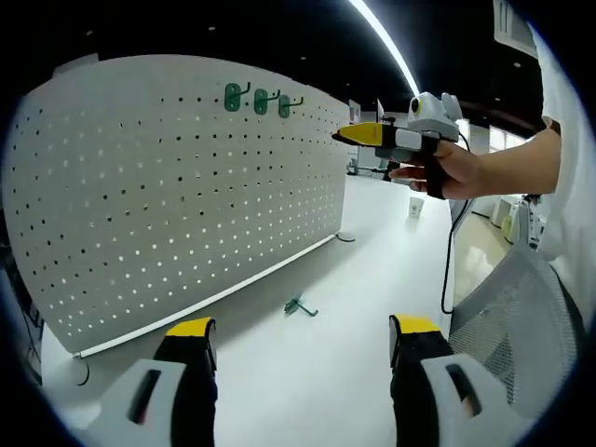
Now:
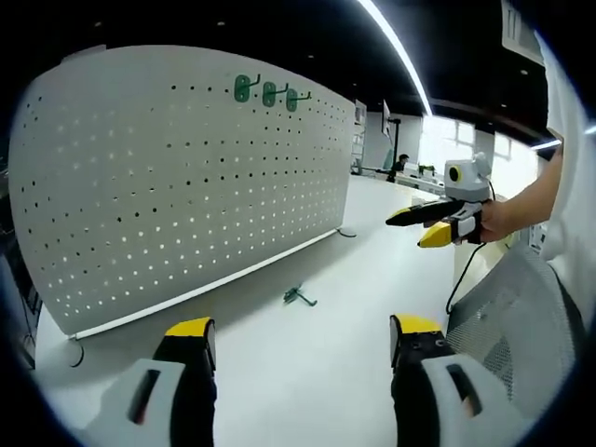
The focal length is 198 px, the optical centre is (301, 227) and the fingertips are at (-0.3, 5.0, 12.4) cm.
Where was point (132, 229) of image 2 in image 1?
[129, 248]
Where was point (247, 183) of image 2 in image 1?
[242, 195]
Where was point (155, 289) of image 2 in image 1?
[155, 306]
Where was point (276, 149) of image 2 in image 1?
[270, 158]
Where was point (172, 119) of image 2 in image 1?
[163, 133]
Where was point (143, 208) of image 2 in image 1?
[138, 226]
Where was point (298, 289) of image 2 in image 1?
[298, 299]
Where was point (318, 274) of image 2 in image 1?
[318, 282]
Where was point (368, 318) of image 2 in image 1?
[368, 324]
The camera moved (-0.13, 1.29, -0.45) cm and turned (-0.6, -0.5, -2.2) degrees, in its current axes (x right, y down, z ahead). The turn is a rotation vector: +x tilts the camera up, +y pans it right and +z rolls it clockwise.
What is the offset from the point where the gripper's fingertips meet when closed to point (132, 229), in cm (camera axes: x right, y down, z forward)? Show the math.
Same point in image 1: (129, 248)
Lens distortion: too large to triangulate
Depth by eye: about 17.8 cm
Right of the camera: about -20.9 cm
Down from the camera: about 0.2 cm
Offset = (right, down, depth) - fingertips = (-20.9, 0.2, 17.8) - (-0.3, 5.0, 12.4) = (-20.6, -4.8, 5.4) cm
Between the fingers? no
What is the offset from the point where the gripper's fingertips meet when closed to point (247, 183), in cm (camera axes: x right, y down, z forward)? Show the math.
Same point in image 1: (242, 195)
Lens distortion: small
Corrected for the turn = (242, 195) rotated by (0.6, 0.5, 2.2) degrees = (245, 191)
Shift in y = 191 - 183 = 8 px, too small to triangulate
Depth by eye: about 29.7 cm
Right of the camera: about -8.5 cm
Down from the camera: about -6.9 cm
Offset = (right, down, depth) - fingertips = (-8.5, -6.9, 29.7) - (-0.3, 5.0, 12.4) = (-8.2, -11.9, 17.3) cm
Between the fingers? no
